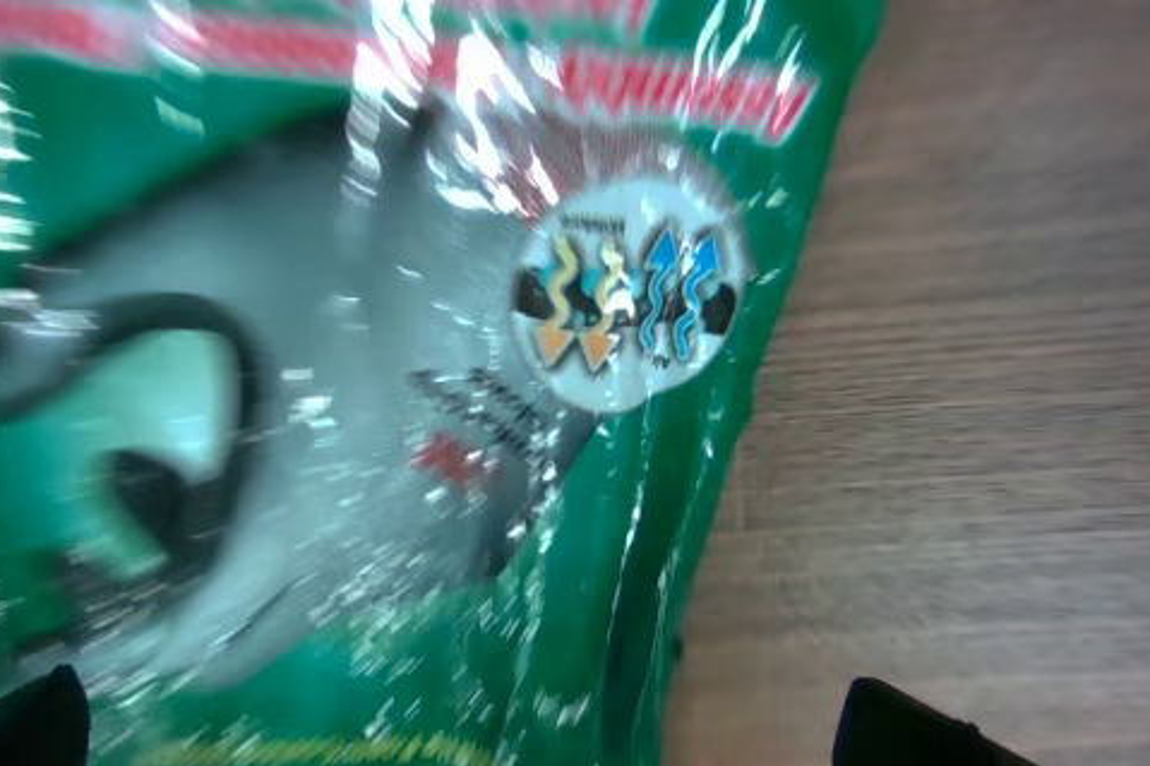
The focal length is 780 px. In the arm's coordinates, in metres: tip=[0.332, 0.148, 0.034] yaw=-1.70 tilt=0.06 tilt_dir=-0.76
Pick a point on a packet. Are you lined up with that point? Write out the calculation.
Packet: pixel (337, 255)
Spot straight below the gripper: (452, 548)
Gap right in the picture ~ -0.016 m
Gap up in the picture ~ 0.049 m
Picture right, in the arm's axes = (cos(yaw), sin(yaw)) = (cos(-1.70), sin(-1.70)) = (-0.129, -0.992)
Picture up, in the arm's axes = (-sin(yaw), cos(yaw)) = (0.992, -0.129)
Move = gap right * picture right + gap up * picture up = -0.016 * (-0.129, -0.992) + 0.049 * (0.992, -0.129) = (0.051, 0.010) m
New position = tip + move = (0.332, 0.148) + (0.051, 0.010) = (0.383, 0.158) m
Distance to move = sqrt(0.051**2 + 0.010**2) = 0.052 m
Lined up (within 0.02 m)? 0.052 >= 0.02, so no
